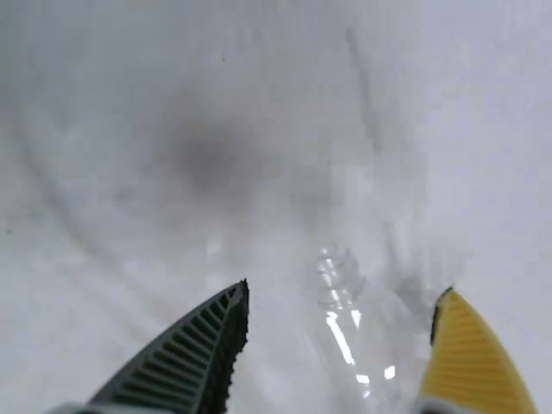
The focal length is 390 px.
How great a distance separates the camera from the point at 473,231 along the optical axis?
0.171 meters

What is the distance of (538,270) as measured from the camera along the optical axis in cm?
18.7

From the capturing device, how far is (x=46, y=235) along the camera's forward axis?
0.125 m

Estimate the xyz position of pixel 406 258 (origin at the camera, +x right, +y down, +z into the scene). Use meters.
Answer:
(0.055, 0.021, 0.165)

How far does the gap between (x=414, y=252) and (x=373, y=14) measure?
0.310ft

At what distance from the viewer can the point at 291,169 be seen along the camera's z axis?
0.465 ft

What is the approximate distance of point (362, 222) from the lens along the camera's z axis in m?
0.155

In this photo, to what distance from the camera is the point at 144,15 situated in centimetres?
11.8

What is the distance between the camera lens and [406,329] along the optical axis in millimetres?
176

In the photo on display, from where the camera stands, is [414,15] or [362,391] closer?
[414,15]

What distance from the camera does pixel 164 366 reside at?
8.6 centimetres

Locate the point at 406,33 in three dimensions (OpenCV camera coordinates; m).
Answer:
(0.047, -0.063, 0.142)

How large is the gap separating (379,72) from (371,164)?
0.033 meters

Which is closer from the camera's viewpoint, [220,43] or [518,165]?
[220,43]

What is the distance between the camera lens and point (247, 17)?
0.126 m

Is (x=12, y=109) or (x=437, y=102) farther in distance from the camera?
(x=437, y=102)

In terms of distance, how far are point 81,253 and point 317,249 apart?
8.4 cm

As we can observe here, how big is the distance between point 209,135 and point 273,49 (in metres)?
0.036

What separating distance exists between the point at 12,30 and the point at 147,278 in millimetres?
85

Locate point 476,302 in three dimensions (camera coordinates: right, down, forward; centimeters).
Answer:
(9.3, 4.4, 18.1)

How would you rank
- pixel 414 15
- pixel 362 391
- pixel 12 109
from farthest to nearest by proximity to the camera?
1. pixel 362 391
2. pixel 414 15
3. pixel 12 109

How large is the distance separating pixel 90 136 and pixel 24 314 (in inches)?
2.49

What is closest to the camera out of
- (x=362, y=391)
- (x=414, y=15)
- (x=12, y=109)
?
(x=12, y=109)
